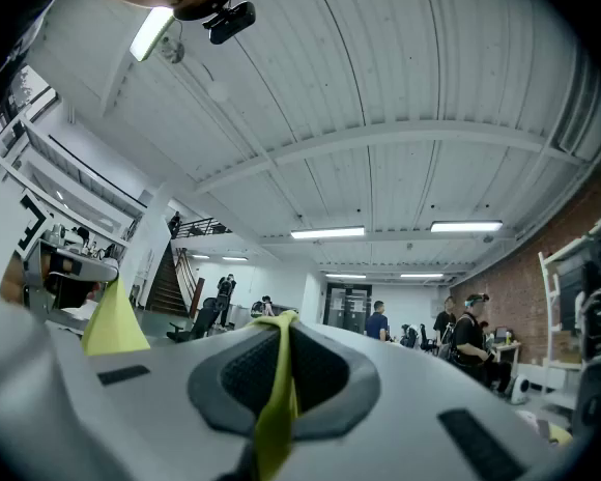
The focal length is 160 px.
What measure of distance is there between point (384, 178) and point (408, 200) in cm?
57.8

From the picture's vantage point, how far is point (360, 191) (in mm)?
2061

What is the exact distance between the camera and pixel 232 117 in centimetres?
133.5

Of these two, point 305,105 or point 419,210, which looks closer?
point 305,105

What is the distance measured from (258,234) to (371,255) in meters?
2.963

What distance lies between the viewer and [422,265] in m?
3.916

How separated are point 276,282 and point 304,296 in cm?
97.4

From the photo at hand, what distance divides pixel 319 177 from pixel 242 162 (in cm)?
102.5

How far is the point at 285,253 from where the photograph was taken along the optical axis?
4715 millimetres

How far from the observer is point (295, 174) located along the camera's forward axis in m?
1.981

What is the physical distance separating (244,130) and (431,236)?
3313 mm

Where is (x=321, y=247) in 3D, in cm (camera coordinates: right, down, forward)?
(54.0, 17.1, 395.3)

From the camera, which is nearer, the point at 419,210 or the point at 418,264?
the point at 419,210

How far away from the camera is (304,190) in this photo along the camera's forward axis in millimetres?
2226

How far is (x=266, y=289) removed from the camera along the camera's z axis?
4.497 metres

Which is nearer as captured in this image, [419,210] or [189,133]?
[189,133]

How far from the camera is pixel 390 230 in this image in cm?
274.3

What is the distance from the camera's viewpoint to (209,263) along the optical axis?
5865mm

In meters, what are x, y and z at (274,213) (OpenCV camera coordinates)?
(-0.490, -0.514, 2.850)

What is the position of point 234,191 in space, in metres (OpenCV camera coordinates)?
(-1.082, -0.827, 2.404)

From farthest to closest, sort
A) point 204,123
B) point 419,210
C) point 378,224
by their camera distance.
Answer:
point 378,224
point 419,210
point 204,123

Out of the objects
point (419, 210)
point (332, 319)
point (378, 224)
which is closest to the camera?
point (419, 210)

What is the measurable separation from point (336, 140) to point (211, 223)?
5515mm
